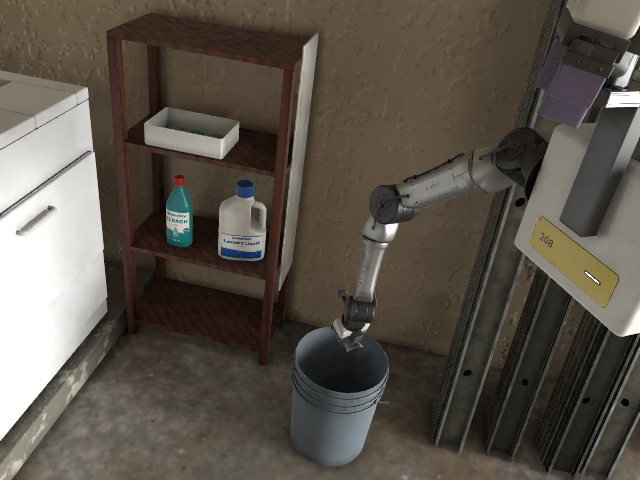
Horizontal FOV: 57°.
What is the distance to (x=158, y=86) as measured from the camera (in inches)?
79.91

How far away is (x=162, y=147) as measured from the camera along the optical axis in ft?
6.073

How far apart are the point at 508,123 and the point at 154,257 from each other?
1.492 m

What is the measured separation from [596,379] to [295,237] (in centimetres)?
114.3

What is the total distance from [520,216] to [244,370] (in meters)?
1.154

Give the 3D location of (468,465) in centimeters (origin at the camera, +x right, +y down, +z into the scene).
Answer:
(49.9, 75.8, 196.9)

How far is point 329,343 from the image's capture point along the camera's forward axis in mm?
1965

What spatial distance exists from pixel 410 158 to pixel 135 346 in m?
1.251

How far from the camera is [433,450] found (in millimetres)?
2003

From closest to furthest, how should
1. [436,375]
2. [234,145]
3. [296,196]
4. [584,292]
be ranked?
1. [584,292]
2. [234,145]
3. [296,196]
4. [436,375]

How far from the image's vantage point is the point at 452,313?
7.535 ft

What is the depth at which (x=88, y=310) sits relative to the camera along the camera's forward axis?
6.767 ft

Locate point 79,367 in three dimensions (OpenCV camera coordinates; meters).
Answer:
(-0.822, 0.436, 2.001)

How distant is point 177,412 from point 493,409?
1106 millimetres

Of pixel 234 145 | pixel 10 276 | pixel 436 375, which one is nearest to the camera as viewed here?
pixel 10 276

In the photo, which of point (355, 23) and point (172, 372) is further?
point (172, 372)

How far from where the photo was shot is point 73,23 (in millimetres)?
1999

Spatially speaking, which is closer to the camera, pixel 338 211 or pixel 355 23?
pixel 355 23

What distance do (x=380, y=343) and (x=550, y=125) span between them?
118.5 centimetres

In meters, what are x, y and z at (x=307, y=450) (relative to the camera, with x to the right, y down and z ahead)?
(-0.040, 0.679, 1.888)

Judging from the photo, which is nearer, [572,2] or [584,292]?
[572,2]

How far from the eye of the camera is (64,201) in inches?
68.21

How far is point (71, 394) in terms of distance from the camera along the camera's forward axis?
1.984 m
